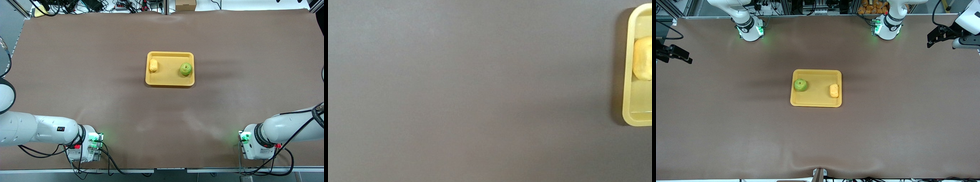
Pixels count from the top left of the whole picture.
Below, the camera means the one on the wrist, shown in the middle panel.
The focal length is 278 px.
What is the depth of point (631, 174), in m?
0.663
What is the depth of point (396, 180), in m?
0.705
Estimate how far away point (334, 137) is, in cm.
68.8
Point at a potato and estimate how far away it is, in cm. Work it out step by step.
Position in the image: (651, 58)
Opposite edges: (648, 80), (651, 35)
Size in pixels = √((651 - 648)² + (80 - 35)²) = 45 px
True size ≈ 9.2 cm
Depth = focal length × true size / size in pixels = 278 × 9.2 / 45 = 56.8 cm
